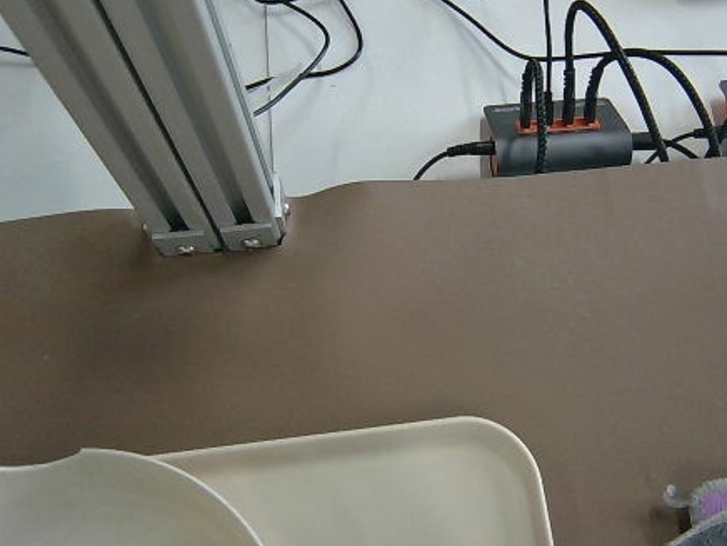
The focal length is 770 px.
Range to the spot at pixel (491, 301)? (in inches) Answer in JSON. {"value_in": 15.6}
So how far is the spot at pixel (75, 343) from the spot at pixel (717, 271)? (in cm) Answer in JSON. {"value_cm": 33.3}
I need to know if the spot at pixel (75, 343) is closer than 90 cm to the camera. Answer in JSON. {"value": true}
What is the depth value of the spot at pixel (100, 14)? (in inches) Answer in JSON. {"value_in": 10.0}
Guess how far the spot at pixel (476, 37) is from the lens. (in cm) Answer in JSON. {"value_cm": 59.4}
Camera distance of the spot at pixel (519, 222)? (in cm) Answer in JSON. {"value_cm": 41.2}
